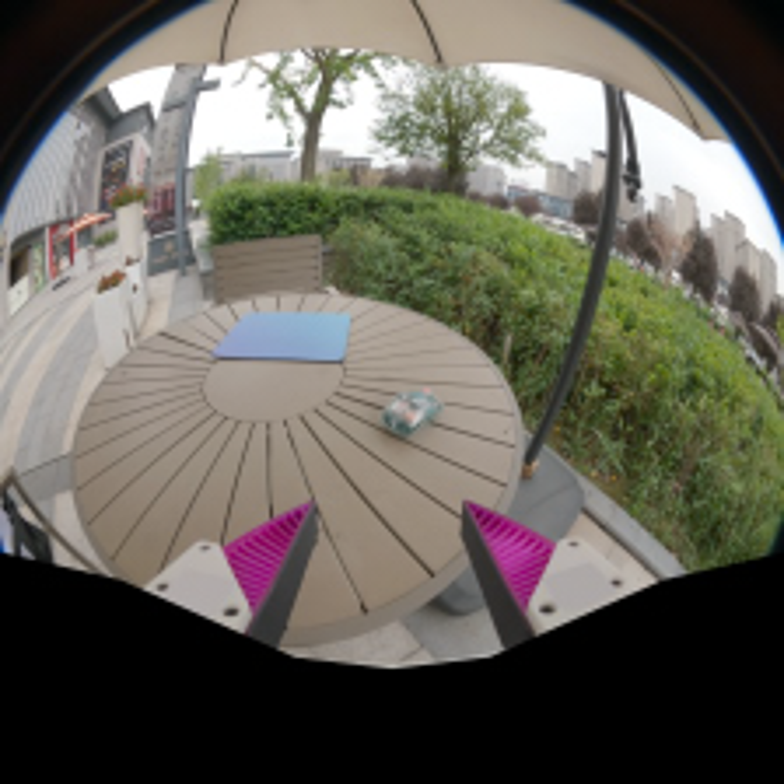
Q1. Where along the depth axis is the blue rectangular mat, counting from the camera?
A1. 584mm.

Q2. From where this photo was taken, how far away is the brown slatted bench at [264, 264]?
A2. 1132mm.

